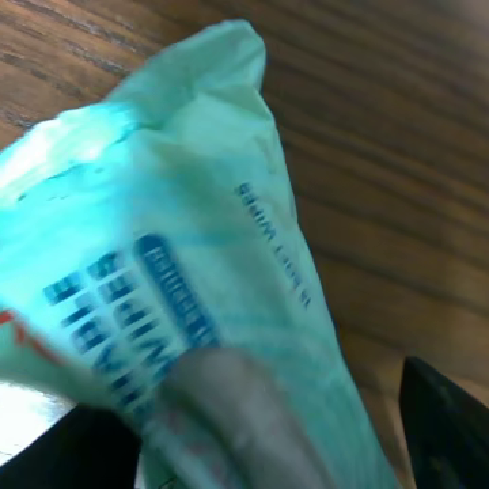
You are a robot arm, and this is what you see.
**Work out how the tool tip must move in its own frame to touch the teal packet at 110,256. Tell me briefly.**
Shift 2.3 centimeters left, 4.1 centimeters up and 1.1 centimeters back.

